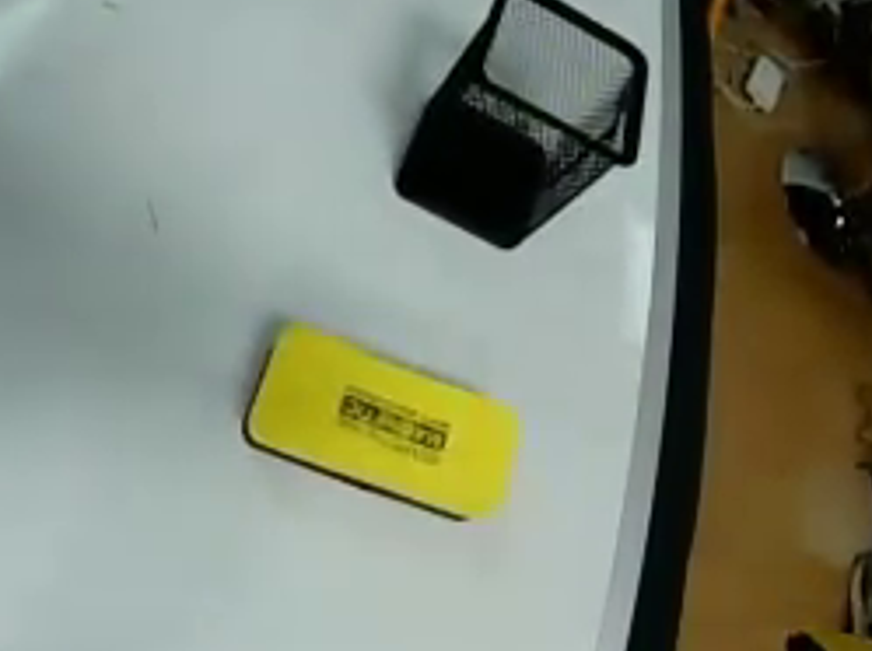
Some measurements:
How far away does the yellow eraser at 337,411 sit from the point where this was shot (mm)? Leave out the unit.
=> 293
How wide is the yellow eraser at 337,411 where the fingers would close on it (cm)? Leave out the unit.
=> 5.0
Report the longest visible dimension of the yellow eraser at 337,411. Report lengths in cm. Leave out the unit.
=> 11.0
